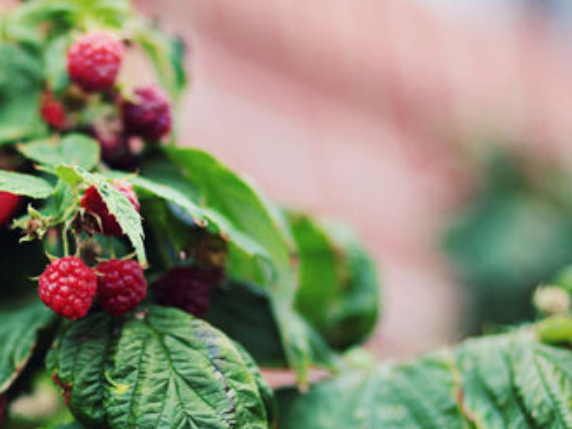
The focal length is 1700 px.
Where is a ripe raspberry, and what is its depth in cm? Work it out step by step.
Position in the image: (187, 288)
Opposite edges: (156, 292), (217, 283)
Size in the image = sqrt((217 - 156)**2 + (292 - 283)**2) = 62 px
Actual size ~ 1.9 cm
Distance from the camera = focal length * actual size / size in the image = 1700 * 1.9 / 62 = 52.1 cm
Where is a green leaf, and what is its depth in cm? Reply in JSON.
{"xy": [177, 415], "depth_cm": 47.6}
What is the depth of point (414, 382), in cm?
54.4
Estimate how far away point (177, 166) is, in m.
0.549
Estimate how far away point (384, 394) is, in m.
0.544
